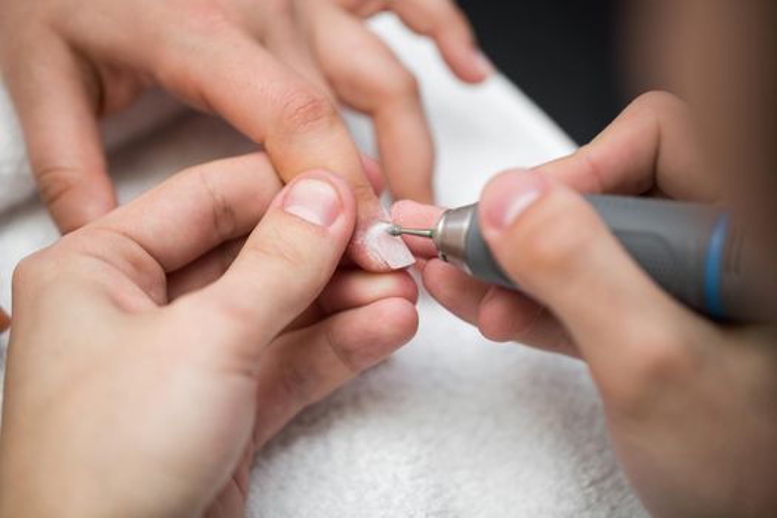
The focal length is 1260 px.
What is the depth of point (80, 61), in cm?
39.4
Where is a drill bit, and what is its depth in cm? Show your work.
Pixel: (410, 231)
Opposite edges: (387, 230), (432, 234)
Apparent size = sqrt((432 - 387)^2 + (234 - 230)^2) = 45 px
Real size ≈ 1.2 cm
Depth = focal length * real size / apparent size = 1260 * 1.2 / 45 = 33.6 cm
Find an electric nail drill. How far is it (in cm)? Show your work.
Pixel: (648, 240)
Opposite edges: (394, 225), (752, 264)
Apparent size = sqrt((752 - 394)^2 + (264 - 225)^2) = 360 px
Real size ≈ 8.2 cm
Depth = focal length * real size / apparent size = 1260 * 8.2 / 360 = 28.7 cm
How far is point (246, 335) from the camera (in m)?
0.291
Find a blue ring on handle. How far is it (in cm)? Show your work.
Pixel: (715, 268)
Opposite edges: (714, 317), (722, 215)
Apparent size = sqrt((722 - 714)^2 + (317 - 215)^2) = 102 px
Real size ≈ 2.3 cm
Depth = focal length * real size / apparent size = 1260 * 2.3 / 102 = 28.4 cm
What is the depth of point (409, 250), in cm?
34.6
